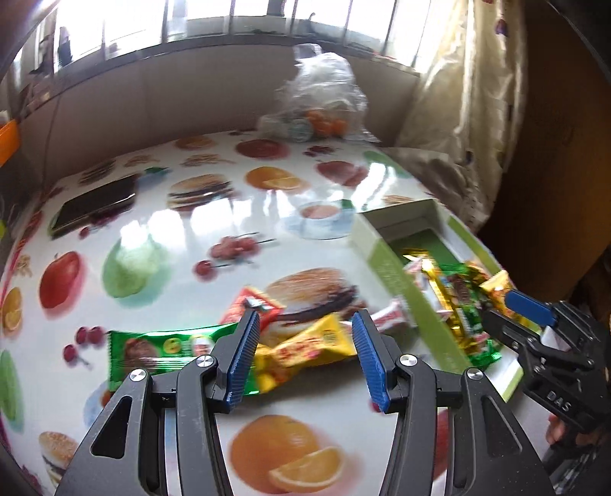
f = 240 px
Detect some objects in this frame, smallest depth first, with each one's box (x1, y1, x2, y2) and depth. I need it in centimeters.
- orange fruit: [230, 415, 320, 494], 12.3 cm
- green snack package: [108, 323, 259, 395], 13.8 cm
- yellow candy wrapper: [253, 314, 356, 393], 16.2 cm
- green snack package: [469, 339, 501, 370], 16.9 cm
- red candy wrapper: [219, 286, 285, 331], 17.7 cm
- red candy wrapper: [371, 296, 415, 332], 18.6 cm
- yellow candy wrapper: [479, 270, 516, 318], 19.4 cm
- green cardboard box: [350, 199, 522, 400], 21.9 cm
- clear plastic bag: [257, 44, 377, 142], 36.1 cm
- orange fruit: [305, 110, 324, 126], 39.3 cm
- orange fruit: [331, 119, 348, 137], 41.7 cm
- orange fruit: [312, 121, 332, 138], 42.4 cm

